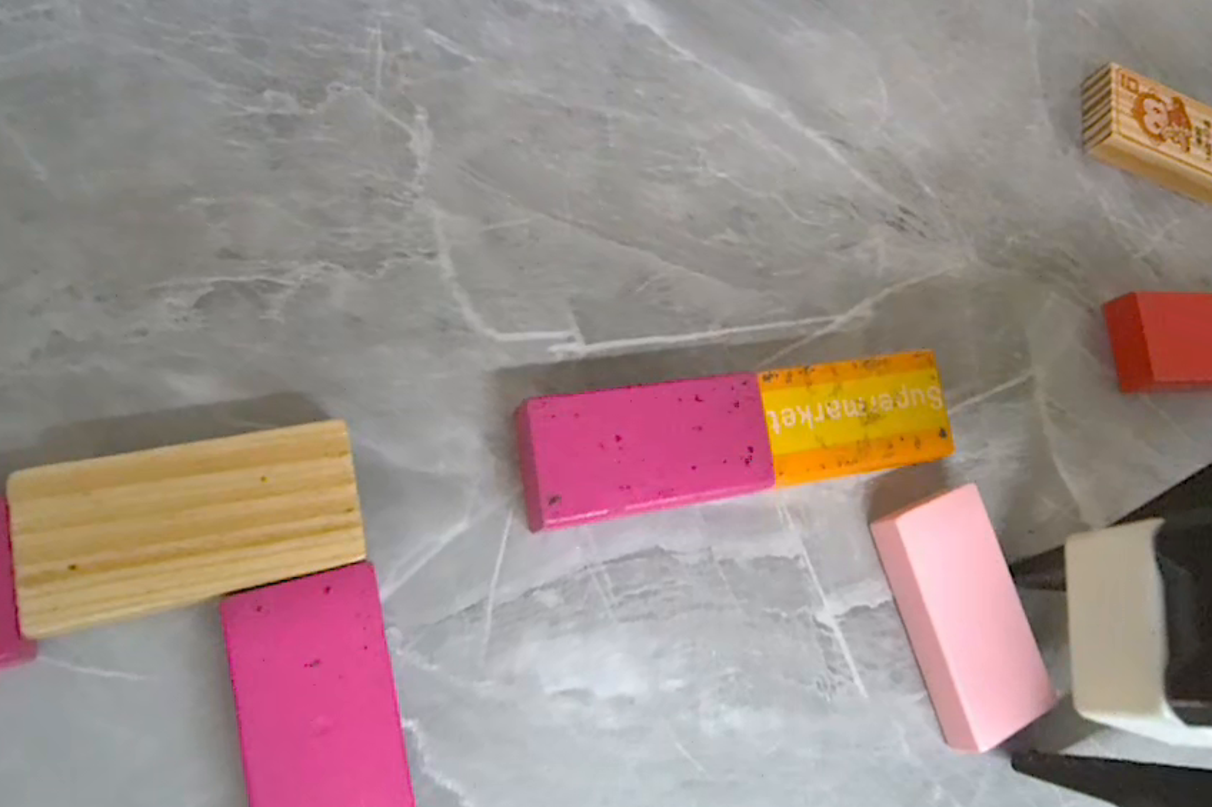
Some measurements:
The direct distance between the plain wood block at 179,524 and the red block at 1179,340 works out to 11.3 in.
